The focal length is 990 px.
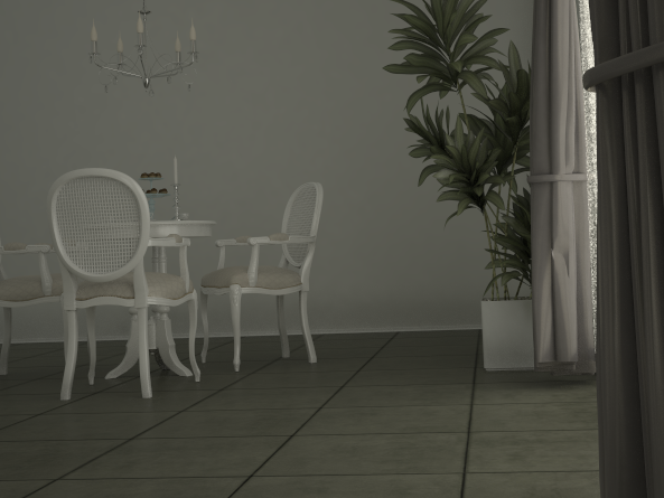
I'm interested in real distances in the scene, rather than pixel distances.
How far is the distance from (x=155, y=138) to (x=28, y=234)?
129 centimetres

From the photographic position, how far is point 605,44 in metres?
1.70

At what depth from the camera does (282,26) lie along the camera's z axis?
7777 millimetres

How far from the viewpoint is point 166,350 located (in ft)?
17.9

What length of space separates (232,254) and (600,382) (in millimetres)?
6251

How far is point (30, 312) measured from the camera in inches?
319

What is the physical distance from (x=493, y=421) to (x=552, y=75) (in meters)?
1.46

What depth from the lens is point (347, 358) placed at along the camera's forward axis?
590 cm

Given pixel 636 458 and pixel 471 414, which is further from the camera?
pixel 471 414

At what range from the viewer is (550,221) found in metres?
4.35

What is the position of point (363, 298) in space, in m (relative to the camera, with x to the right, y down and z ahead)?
(0.25, 0.38, 7.69)

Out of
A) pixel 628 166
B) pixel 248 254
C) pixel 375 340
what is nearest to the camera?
pixel 628 166

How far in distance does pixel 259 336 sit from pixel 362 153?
1.62 m

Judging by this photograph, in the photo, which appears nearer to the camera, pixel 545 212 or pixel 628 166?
pixel 628 166

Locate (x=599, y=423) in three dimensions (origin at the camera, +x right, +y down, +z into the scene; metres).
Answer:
(0.47, 0.31, 1.73)

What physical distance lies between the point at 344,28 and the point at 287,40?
46 centimetres

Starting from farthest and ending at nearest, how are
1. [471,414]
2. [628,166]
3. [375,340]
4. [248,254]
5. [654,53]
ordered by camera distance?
[248,254] > [375,340] > [471,414] > [628,166] > [654,53]

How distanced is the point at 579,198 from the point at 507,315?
0.88 m

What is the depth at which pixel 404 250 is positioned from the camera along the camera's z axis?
300 inches

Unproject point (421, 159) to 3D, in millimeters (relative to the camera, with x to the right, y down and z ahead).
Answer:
(694, -694, 7609)

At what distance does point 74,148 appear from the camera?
8.05 metres

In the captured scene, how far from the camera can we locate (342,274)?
25.3 ft

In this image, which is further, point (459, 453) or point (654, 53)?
point (459, 453)
